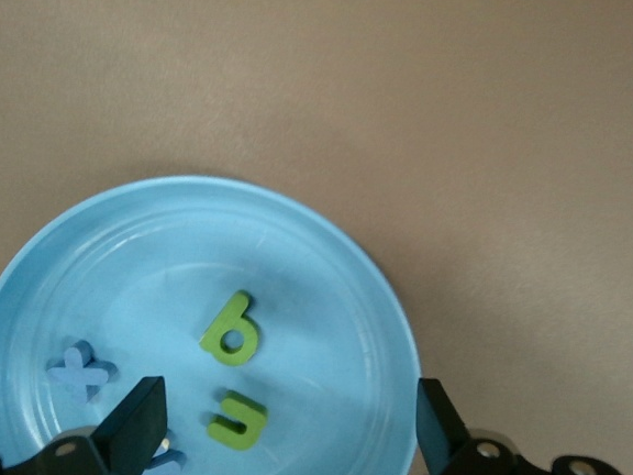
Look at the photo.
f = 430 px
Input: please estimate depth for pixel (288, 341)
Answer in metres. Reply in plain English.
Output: From where the picture was taken, pixel (288, 341) is about 0.207 m away.
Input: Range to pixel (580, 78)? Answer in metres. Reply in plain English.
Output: The distance between the lens and pixel (580, 78) is 0.202 m.
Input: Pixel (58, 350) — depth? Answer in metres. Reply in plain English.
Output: The distance from the camera to pixel (58, 350) comes out to 0.204 m.
